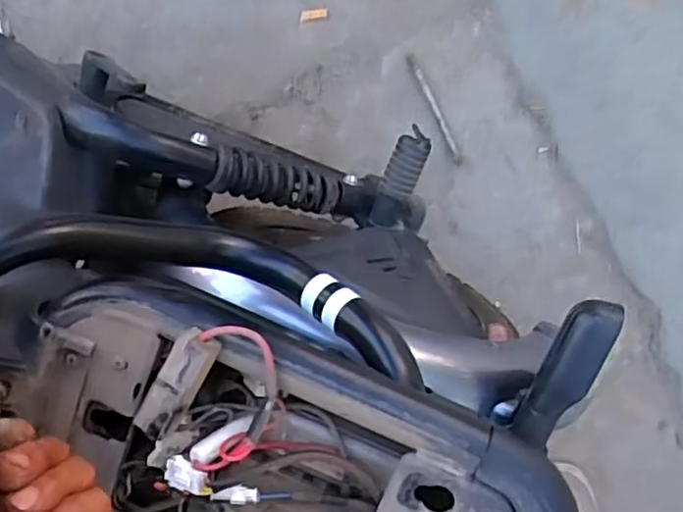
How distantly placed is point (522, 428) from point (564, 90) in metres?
0.564

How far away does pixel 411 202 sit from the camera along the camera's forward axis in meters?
0.637

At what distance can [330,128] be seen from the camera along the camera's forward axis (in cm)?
84.4

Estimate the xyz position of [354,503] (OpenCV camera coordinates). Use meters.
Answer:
(0.007, 0.135, 0.364)

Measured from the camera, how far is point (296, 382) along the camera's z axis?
34.6 cm

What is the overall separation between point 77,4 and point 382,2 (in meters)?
0.389

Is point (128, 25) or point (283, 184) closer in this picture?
point (283, 184)

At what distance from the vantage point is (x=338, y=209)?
0.617 m

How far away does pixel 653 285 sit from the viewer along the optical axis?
813mm

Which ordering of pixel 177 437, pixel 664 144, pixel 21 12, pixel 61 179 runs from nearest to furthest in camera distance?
pixel 177 437, pixel 61 179, pixel 664 144, pixel 21 12

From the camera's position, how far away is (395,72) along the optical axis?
827 mm

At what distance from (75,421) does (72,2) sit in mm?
664

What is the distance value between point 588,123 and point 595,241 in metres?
0.145

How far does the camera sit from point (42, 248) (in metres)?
0.385

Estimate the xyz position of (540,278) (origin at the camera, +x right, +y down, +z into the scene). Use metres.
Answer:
(0.245, 0.027, 0.825)

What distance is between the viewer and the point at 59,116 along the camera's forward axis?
515 millimetres

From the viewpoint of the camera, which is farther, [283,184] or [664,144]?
[664,144]

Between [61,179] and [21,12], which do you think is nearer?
[61,179]

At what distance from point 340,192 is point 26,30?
0.535m

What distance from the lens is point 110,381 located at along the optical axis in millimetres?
366

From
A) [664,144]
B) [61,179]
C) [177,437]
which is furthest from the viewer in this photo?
[664,144]

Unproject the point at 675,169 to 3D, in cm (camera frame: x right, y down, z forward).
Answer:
(39.2, -10.2, 78.4)

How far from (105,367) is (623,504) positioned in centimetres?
73.0
